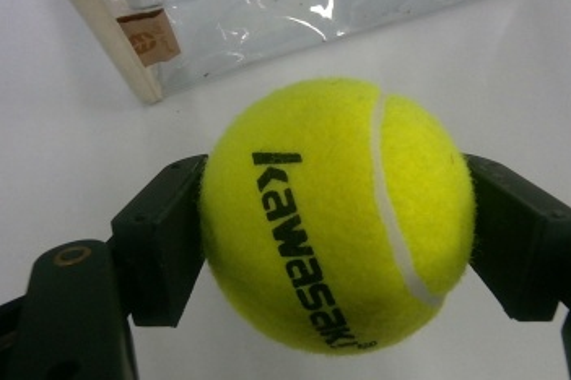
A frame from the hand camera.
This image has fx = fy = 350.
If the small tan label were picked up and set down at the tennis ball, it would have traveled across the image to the right.
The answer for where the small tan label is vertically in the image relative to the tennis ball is up.
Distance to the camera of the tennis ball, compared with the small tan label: closer.
